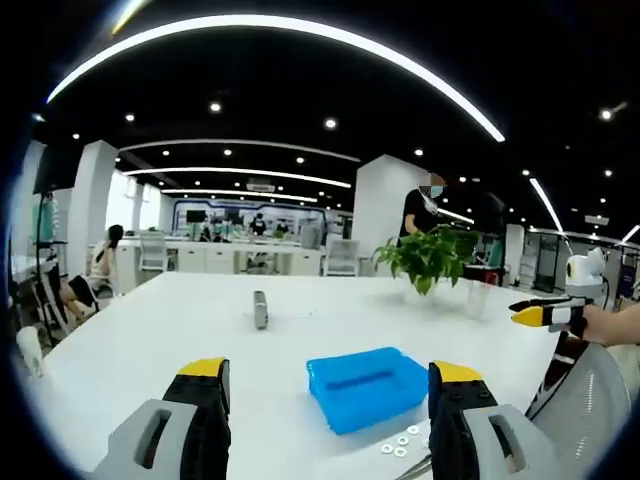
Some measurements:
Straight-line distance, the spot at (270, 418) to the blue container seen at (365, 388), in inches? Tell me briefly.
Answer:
Just about 6.3 inches.
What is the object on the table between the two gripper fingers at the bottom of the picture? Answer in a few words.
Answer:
A blue plastic tray
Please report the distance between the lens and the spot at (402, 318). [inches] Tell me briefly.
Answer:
Depth: 25.5 inches.
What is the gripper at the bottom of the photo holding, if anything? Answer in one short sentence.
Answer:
The gripper is not holding anything.
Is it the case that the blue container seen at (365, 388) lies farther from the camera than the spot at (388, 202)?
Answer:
No.
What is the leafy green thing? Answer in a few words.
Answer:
A potted plant
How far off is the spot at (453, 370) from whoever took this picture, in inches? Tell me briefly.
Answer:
Roughly 3.5 inches from the viewpoint.
